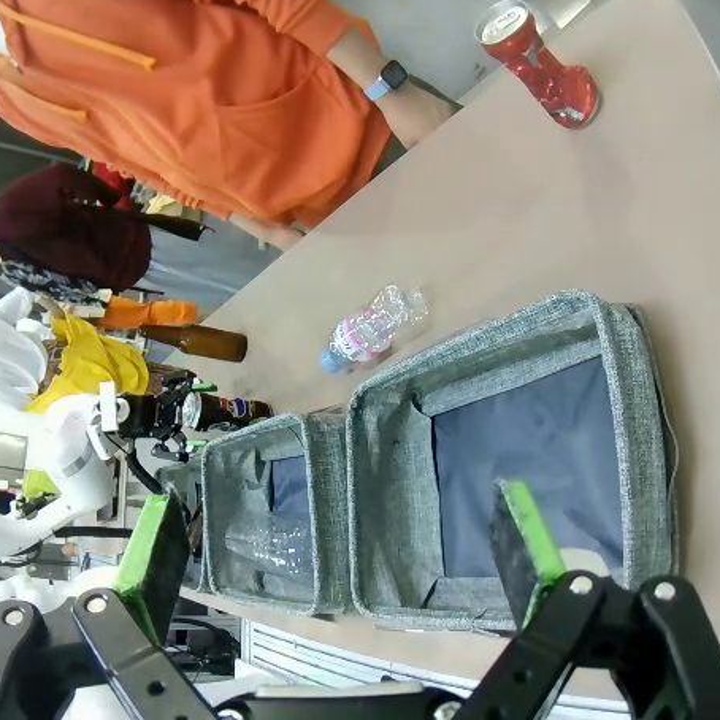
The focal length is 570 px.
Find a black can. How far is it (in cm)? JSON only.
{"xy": [206, 411], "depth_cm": 84.4}
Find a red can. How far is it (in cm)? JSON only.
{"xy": [566, 92], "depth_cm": 42.8}
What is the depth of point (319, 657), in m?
0.886
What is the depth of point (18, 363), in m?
2.351
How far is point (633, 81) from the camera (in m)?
0.407
